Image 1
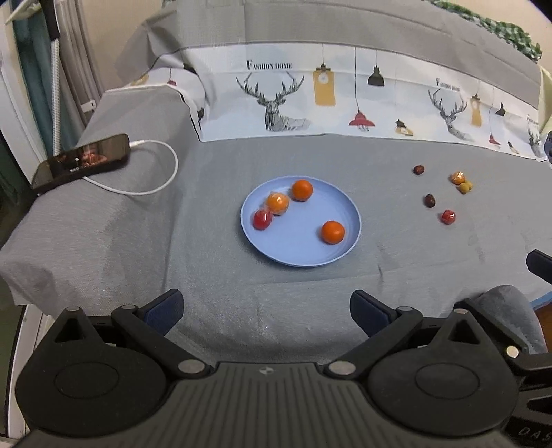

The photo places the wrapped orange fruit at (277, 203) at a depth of 43.0 cm.
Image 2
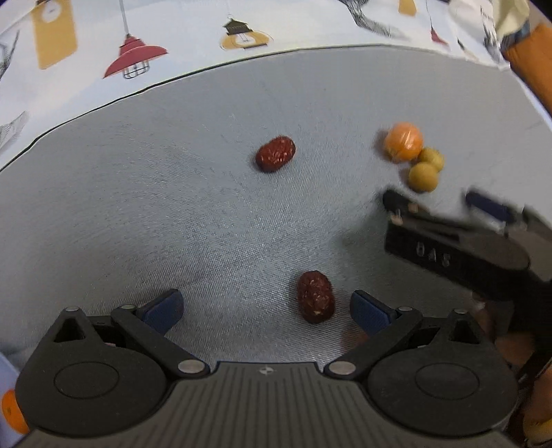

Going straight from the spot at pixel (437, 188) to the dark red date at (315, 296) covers 15.9 cm.
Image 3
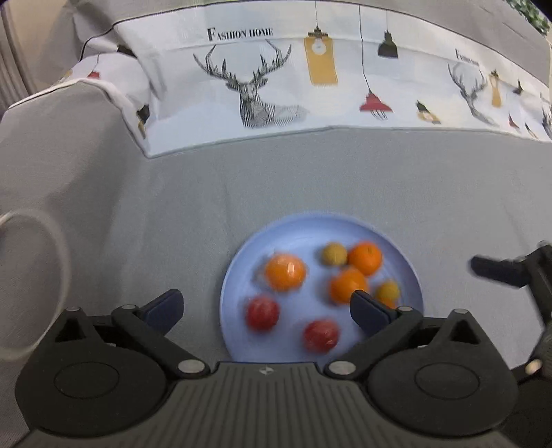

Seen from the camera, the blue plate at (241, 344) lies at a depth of 20.9 cm.
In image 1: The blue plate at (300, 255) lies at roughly 39.7 cm from the camera.
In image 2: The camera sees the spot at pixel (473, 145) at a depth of 23.0 cm.
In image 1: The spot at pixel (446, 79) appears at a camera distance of 60.8 cm.
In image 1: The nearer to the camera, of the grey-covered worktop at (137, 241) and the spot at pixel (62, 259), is the spot at pixel (62, 259).
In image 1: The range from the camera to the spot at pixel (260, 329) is 32.8 cm.
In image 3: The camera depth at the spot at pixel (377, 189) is 33.9 cm.
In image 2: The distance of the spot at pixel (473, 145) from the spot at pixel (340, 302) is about 26.9 cm.
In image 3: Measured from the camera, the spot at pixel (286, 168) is 36.5 cm away.
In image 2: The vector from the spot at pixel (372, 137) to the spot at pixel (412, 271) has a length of 12.5 cm.
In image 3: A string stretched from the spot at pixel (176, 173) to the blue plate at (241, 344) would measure 26.6 cm.
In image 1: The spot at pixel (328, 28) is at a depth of 55.4 cm.
